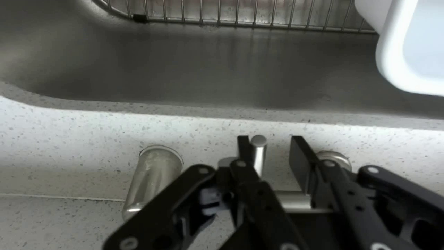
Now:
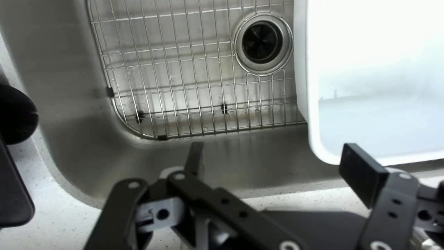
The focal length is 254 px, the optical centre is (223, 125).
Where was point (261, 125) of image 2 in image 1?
[288, 25]
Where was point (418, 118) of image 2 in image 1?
out of view
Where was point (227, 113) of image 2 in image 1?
out of view
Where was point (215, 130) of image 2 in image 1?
[219, 20]
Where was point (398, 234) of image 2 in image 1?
on the gripper
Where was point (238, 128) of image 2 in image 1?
[253, 23]
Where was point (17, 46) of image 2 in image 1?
out of view
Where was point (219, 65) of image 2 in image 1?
out of view
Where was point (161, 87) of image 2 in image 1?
out of view
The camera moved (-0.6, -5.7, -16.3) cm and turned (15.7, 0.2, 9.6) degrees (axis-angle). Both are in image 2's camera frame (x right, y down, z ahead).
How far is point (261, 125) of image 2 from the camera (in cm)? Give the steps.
In image 1: (288, 25)
Lens distortion: small
With the camera's turn undone = (288, 25) rotated by (-15.7, -0.2, -9.6) degrees = (272, 91)
Shift in y = 91 - 125 = -34 px
Pixels from centre = 91 - 125 = -34 px
Depth = (focal length * move down - pixels from centre * move ahead) / shift = (254 * (-5.7) - (-34) * (-16.3)) / (-34) = (-1447.8 - 554.2) / (-34) = -2002 / (-34) = 58.9 cm
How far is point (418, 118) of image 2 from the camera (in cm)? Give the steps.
In image 1: out of view, so can't triangulate
Depth by eye ~ 47.9 cm
